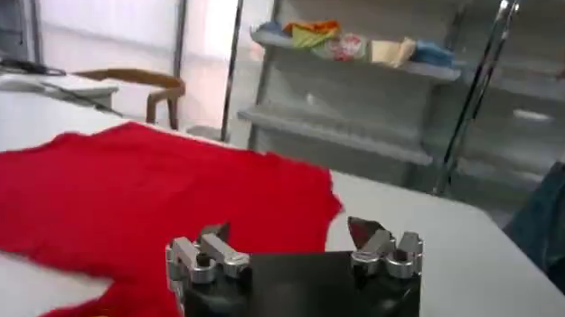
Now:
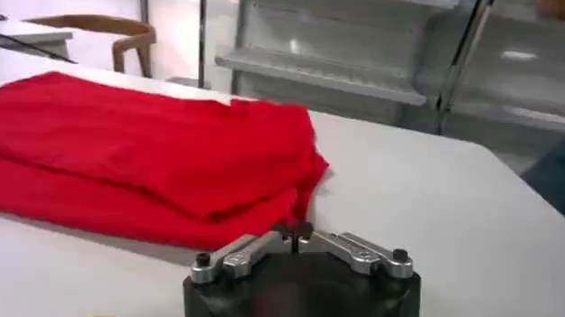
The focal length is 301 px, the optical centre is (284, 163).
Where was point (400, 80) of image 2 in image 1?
[408, 140]
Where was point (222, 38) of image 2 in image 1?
[245, 95]
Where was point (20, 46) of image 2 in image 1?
[74, 98]
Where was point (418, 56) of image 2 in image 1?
[425, 119]
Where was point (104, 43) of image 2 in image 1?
[140, 95]
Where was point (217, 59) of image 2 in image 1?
[239, 113]
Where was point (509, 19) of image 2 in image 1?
[507, 92]
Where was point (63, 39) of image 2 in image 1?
[110, 92]
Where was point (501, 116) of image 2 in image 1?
[505, 179]
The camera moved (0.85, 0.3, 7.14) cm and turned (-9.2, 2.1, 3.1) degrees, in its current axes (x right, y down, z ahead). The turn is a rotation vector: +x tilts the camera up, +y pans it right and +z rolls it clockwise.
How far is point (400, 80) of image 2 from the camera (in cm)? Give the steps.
Same point in image 1: (408, 140)
Lens distortion: small
Corrected for the turn = (408, 140) rotated by (9.2, -2.1, -3.1) degrees = (396, 85)
Shift in y = 85 - 80 = 5 px, too small to triangulate
Estimated depth ≈ 143.4 cm
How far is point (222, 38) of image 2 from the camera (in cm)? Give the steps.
Same point in image 1: (245, 95)
Lens distortion: small
Corrected for the turn = (245, 95) rotated by (9.2, -2.1, -3.1) degrees = (226, 44)
Shift in y = 44 - 38 = 6 px, too small to triangulate
Estimated depth ≈ 133.3 cm
